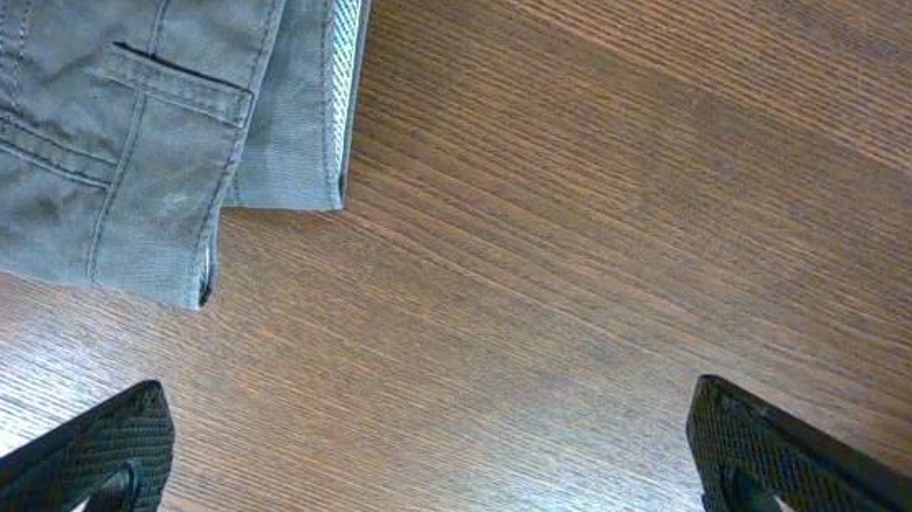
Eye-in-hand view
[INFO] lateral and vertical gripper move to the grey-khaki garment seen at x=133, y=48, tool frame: 0.095 m left, then 0.046 m up
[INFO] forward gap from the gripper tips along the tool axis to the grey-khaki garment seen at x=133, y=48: 0.104 m
